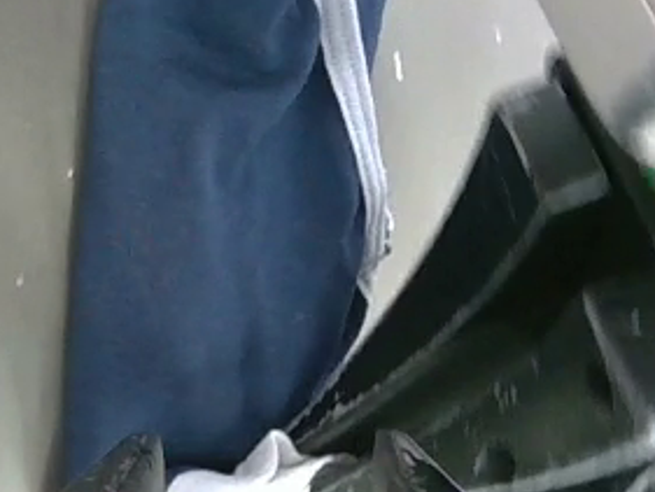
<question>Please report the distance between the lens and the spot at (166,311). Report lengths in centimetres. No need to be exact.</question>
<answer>approximately 18 centimetres</answer>
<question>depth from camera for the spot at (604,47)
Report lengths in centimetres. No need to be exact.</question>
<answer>approximately 9 centimetres</answer>
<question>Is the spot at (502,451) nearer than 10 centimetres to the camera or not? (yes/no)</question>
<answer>no</answer>
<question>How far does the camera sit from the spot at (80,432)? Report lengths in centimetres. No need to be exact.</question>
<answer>approximately 17 centimetres</answer>
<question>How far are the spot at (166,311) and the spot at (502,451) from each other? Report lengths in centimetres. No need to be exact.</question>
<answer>approximately 7 centimetres</answer>
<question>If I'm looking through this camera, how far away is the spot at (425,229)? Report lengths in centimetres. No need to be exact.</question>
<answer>approximately 28 centimetres</answer>
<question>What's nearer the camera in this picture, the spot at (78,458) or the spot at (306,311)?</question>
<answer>the spot at (78,458)</answer>
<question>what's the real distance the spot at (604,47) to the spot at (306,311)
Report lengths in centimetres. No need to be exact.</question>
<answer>approximately 12 centimetres</answer>
